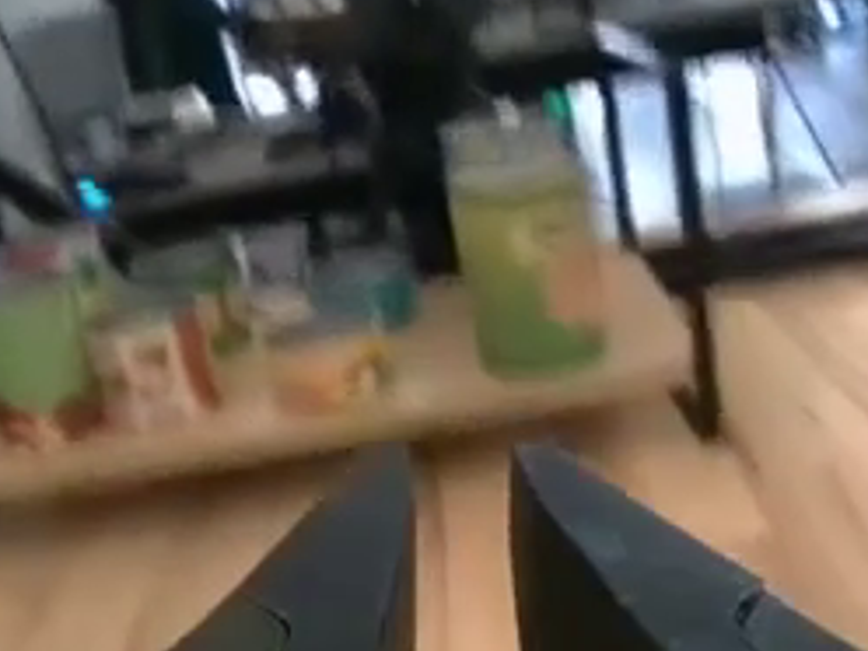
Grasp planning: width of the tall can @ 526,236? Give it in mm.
67 millimeters
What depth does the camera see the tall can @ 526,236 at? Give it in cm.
53 centimeters
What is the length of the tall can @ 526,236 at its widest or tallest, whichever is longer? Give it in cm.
13 centimeters
